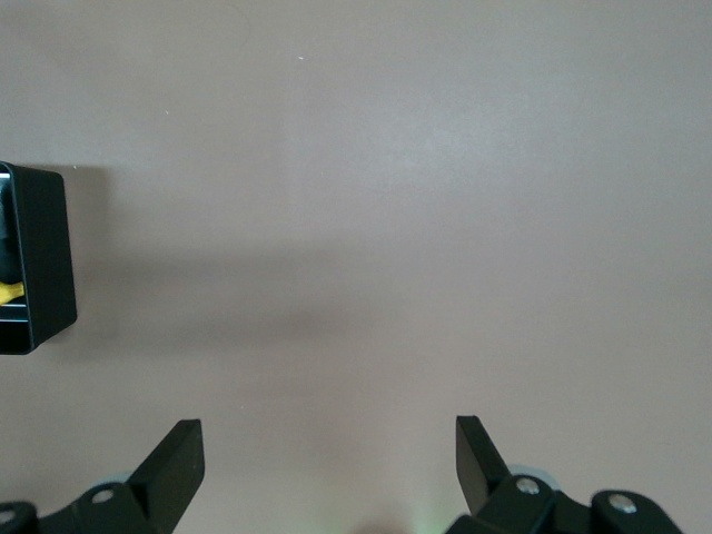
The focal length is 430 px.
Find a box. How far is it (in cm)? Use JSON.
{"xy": [39, 256], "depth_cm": 55.2}
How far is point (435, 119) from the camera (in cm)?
58.3
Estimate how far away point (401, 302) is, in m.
0.629
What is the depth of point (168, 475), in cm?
12.2
